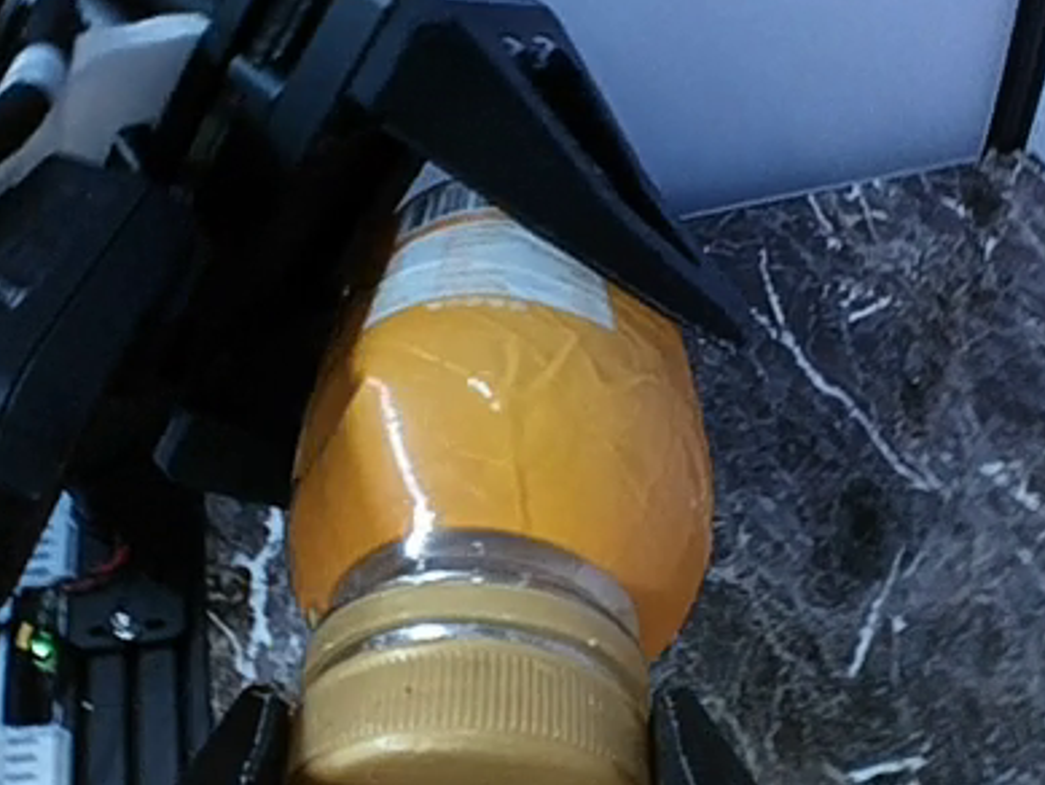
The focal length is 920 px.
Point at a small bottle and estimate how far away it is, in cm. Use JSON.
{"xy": [503, 490], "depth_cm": 10.3}
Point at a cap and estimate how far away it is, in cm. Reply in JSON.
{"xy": [468, 772], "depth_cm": 7.6}
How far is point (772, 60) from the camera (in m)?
0.67
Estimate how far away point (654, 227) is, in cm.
16.1
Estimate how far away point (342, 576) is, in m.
0.10
